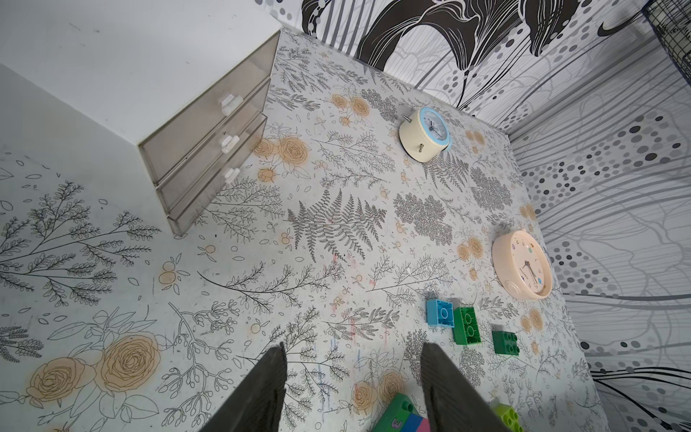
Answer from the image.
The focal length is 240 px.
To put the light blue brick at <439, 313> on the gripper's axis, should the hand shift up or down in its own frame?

down

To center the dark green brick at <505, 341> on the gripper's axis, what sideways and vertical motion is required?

0.248 meters to the right; 0.252 meters down

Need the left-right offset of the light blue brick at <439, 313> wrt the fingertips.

0.127 meters to the right

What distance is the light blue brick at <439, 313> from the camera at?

0.341 meters

